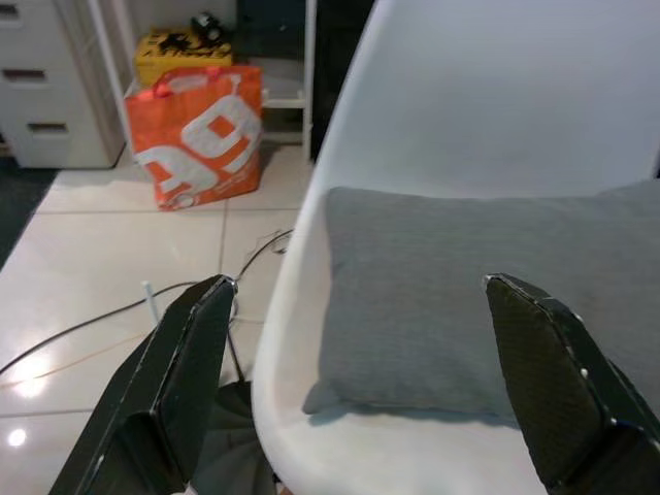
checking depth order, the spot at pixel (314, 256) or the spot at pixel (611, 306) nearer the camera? spot at pixel (611, 306)
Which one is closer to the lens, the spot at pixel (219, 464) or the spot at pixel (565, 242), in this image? spot at pixel (565, 242)
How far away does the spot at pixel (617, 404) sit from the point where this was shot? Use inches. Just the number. 2.6
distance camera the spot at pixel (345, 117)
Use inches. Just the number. 20.7
